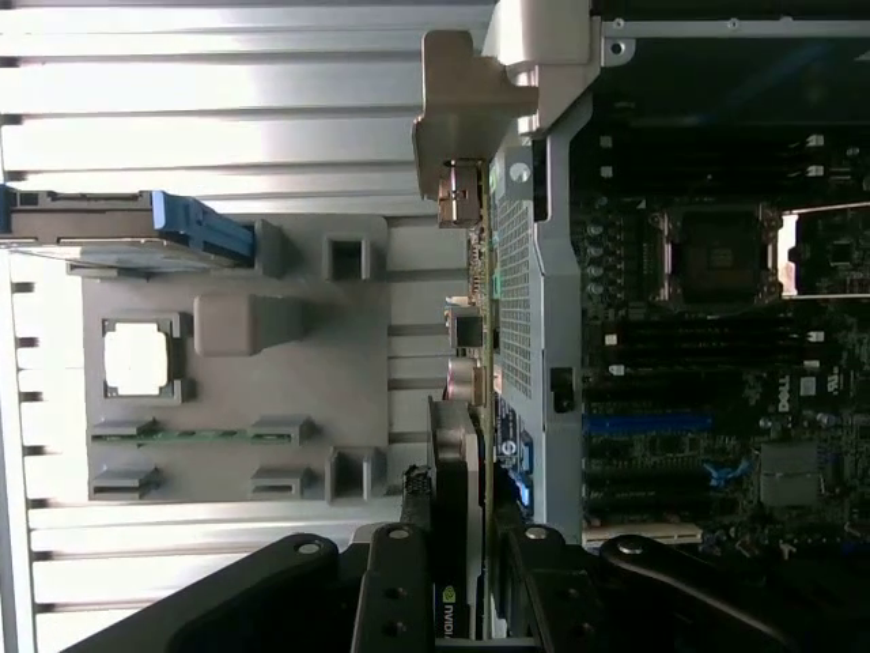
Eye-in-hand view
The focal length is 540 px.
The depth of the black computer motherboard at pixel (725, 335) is 38.2 cm.
